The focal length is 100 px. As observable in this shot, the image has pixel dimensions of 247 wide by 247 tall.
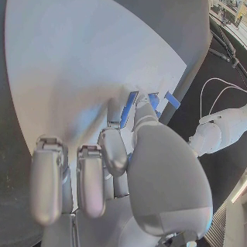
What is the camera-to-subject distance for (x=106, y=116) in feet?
0.448

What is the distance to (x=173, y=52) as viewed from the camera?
0.171m

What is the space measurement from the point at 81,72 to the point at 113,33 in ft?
0.123

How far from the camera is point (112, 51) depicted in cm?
8.8

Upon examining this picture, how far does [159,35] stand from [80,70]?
110 mm

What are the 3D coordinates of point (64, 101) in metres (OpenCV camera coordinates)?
(-0.050, -0.015, 0.081)

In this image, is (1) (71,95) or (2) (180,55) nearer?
(1) (71,95)

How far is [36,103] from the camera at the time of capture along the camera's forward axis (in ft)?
0.205

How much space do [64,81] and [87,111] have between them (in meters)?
0.039

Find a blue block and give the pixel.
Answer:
(128, 105)

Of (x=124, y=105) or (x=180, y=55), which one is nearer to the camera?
(x=124, y=105)

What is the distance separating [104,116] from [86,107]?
0.034 meters

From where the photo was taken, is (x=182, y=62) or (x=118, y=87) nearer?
(x=118, y=87)

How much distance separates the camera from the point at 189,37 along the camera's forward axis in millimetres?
183

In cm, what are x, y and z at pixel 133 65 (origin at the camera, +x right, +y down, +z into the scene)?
(1.1, -5.6, 11.8)

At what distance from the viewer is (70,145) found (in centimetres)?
11.3

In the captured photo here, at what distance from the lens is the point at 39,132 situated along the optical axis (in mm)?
75

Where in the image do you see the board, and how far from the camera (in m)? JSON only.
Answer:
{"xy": [79, 66], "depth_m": 0.075}

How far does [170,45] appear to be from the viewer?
0.149 m
